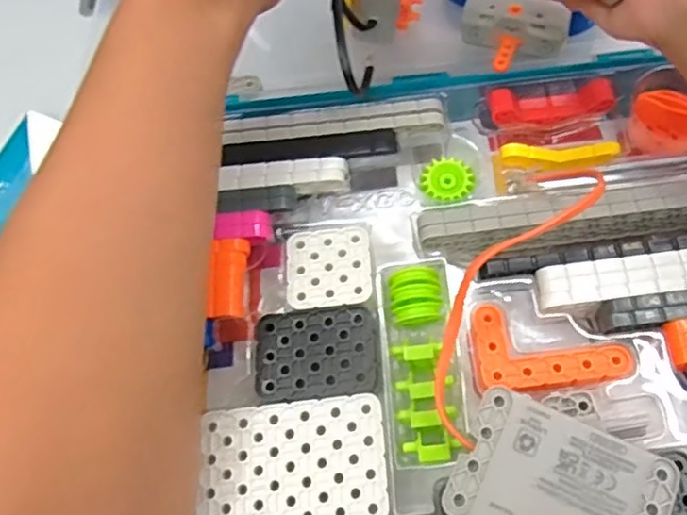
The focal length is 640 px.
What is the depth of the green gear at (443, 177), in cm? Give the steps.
Opposite edges: (418, 180), (476, 180)
Real size ≈ 2.8 cm
Size in the image = 476 - 418 = 58 px
Distance = focal length * real size / size in the image = 640 * 2.8 / 58 = 30.9 cm
